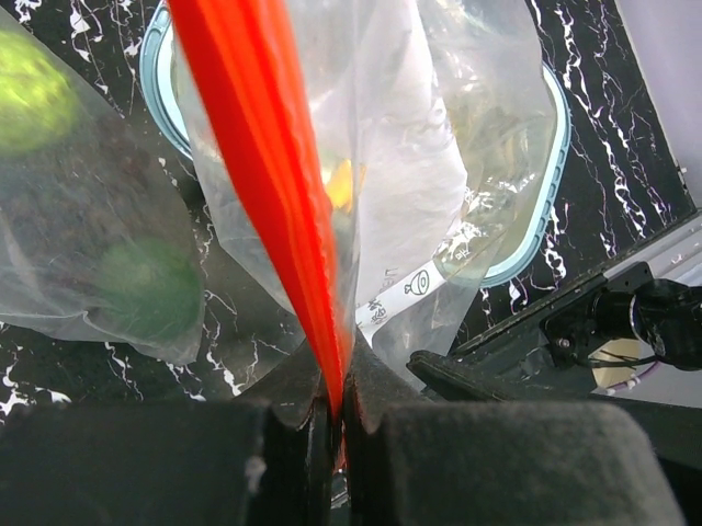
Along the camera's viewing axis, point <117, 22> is 400 mm out.
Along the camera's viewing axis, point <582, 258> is 561 mm out.
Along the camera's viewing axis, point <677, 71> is 620 mm out.
